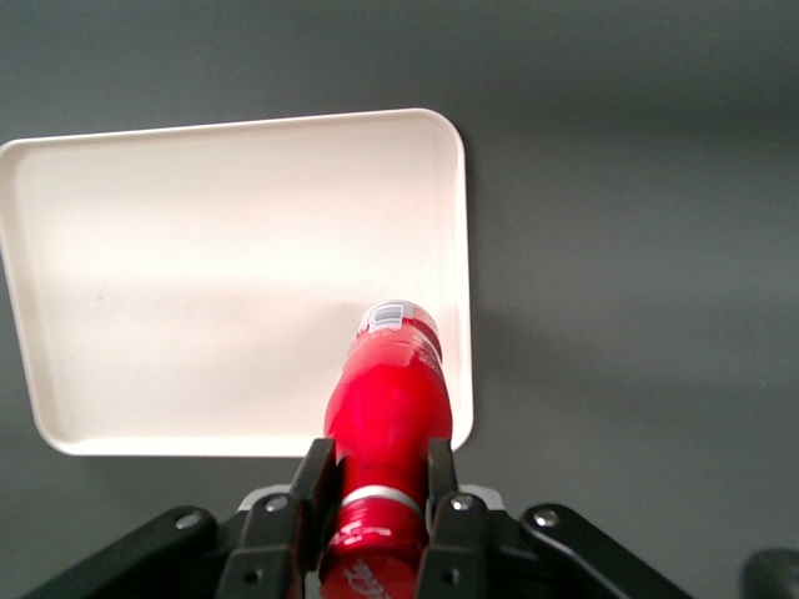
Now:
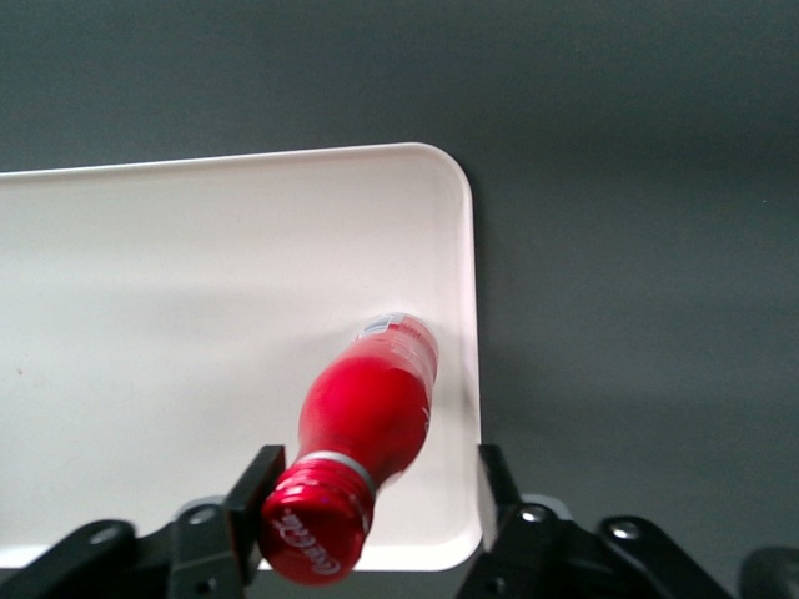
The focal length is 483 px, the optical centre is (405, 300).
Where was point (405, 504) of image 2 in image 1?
hidden
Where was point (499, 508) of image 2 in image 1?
on the gripper
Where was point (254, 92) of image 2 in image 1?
[288, 70]
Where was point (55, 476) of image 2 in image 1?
[131, 379]
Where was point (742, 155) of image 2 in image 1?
[675, 118]
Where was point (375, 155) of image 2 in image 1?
[384, 120]
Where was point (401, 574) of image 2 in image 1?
hidden
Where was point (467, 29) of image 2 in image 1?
[457, 18]
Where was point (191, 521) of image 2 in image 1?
on the gripper
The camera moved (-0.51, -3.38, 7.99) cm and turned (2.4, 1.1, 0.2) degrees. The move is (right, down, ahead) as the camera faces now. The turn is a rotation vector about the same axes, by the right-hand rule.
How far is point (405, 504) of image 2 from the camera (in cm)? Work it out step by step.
Same point in image 1: hidden, so can't triangulate
Estimated depth ~ 31.5 cm
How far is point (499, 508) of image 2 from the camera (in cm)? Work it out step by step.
Same point in image 1: it moves with the camera, so can't triangulate
Estimated depth ~ 10.8 cm
